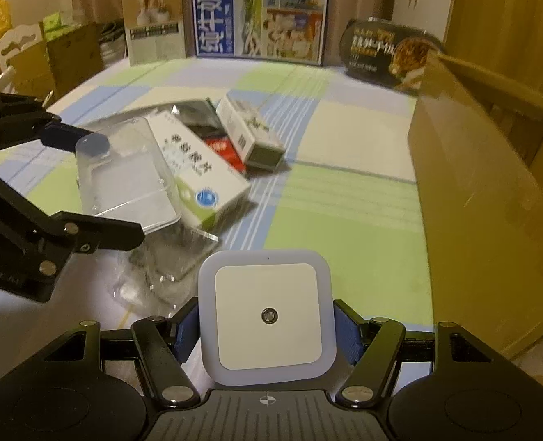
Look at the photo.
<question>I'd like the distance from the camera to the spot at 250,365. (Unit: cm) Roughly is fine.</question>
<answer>11 cm</answer>
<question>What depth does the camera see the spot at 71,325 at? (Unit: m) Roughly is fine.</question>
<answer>0.18 m</answer>
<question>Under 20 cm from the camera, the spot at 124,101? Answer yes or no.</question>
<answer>no</answer>
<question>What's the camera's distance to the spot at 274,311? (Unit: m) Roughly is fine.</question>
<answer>0.12 m</answer>
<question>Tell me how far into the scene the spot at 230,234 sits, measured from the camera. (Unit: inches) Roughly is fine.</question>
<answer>10 in</answer>
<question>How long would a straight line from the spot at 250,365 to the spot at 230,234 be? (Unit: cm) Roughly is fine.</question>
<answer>15 cm</answer>
